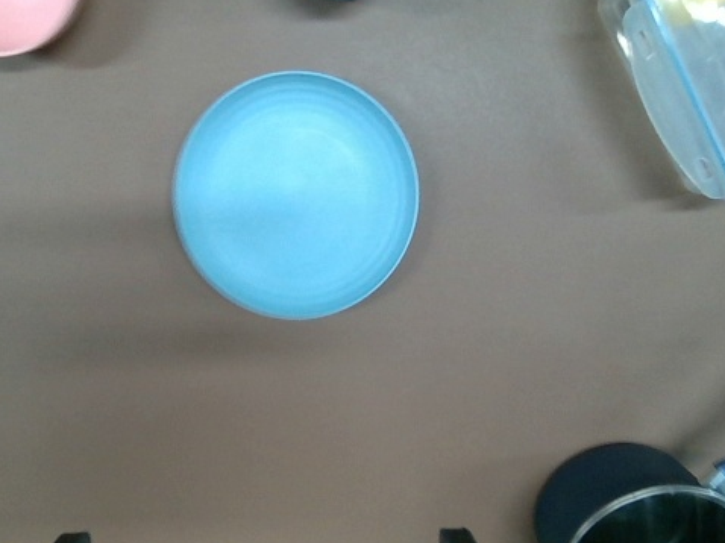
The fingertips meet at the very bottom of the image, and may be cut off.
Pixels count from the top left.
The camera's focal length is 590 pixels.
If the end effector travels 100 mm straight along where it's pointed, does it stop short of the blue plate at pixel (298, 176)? yes
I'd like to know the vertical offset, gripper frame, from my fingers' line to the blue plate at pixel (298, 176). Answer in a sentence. In tool coordinates, the vertical delta from the gripper's pointing axis to the blue plate at pixel (298, 176) is 145 mm up.
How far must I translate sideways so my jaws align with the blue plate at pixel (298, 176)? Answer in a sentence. Laterally, the blue plate at pixel (298, 176) lies away from the gripper tips by 6 mm right.
